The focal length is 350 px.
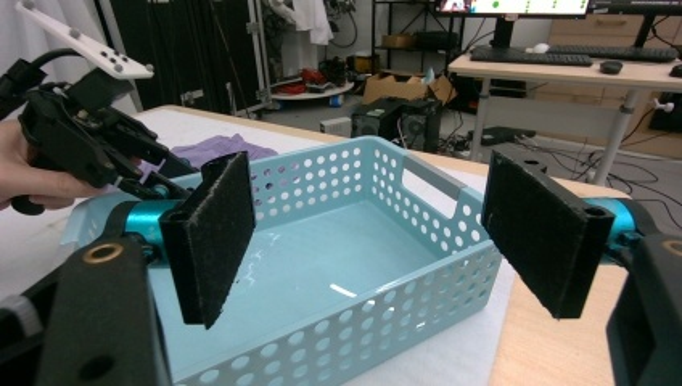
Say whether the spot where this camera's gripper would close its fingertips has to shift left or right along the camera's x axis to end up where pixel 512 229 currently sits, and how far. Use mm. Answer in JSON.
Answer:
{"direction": "right", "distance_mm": 40}

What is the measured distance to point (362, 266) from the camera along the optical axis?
0.334 meters

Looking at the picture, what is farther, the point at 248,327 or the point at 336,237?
the point at 336,237

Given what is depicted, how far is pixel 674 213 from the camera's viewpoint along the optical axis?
158.9 centimetres

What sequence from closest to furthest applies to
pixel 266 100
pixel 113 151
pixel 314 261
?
1. pixel 113 151
2. pixel 314 261
3. pixel 266 100

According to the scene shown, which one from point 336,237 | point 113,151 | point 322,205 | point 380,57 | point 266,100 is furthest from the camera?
point 380,57

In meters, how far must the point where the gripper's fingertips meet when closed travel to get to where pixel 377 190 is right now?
0.303

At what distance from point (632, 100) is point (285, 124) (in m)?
2.111

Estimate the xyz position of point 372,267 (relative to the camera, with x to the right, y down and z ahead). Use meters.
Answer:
(0.030, 0.071, 0.332)

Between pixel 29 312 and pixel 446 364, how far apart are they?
24.5 centimetres

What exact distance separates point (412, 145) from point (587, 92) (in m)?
1.206

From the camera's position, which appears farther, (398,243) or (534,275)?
(398,243)

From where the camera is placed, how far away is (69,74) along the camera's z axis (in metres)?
1.665

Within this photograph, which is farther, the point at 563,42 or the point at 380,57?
the point at 380,57

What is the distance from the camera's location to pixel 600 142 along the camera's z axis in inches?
87.20

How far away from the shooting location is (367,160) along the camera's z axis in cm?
40.8

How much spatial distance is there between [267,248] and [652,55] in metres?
1.708

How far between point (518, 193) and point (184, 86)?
2.158 m

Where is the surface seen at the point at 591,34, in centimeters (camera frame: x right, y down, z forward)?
(156.1, -98.5, 216.3)

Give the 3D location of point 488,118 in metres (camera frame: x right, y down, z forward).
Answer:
(0.765, -0.385, 1.810)

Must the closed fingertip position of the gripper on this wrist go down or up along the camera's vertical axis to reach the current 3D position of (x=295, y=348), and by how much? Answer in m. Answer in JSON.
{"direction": "down", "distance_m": 0.077}

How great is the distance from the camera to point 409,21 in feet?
10.234

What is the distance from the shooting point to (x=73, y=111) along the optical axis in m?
0.271

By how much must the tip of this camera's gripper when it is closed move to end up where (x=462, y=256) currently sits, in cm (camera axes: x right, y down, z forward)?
(6.9, 3.5, 11.2)

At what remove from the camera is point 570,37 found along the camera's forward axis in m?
2.229

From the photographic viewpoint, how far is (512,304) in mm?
289

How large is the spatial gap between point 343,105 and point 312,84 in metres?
0.330
